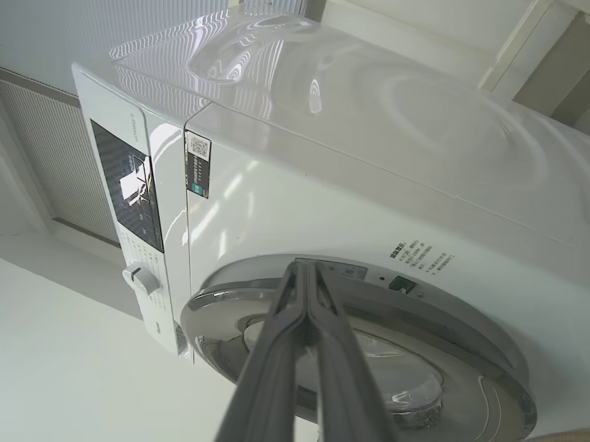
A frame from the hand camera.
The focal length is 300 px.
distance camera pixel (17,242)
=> I'd estimate 154.2 cm.
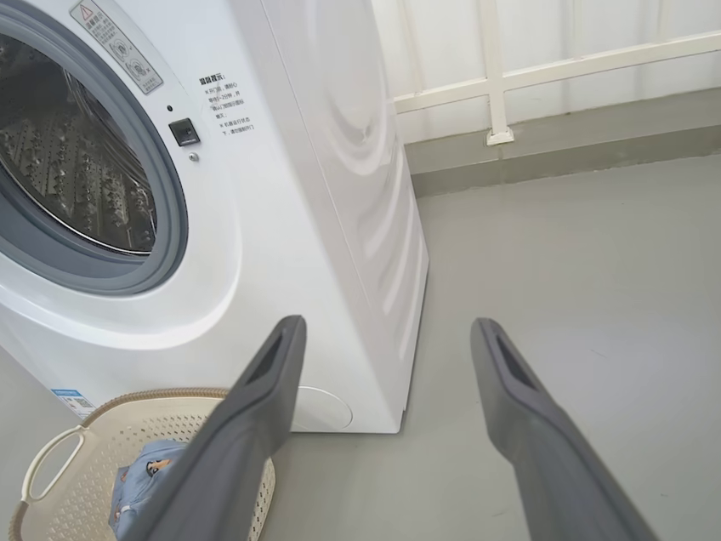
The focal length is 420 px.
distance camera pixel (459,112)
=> I'd estimate 112.5 cm.
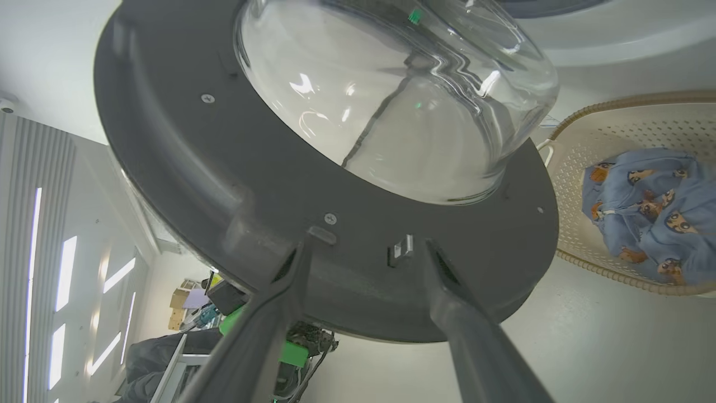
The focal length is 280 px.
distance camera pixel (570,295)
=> I'd estimate 45.2 cm.
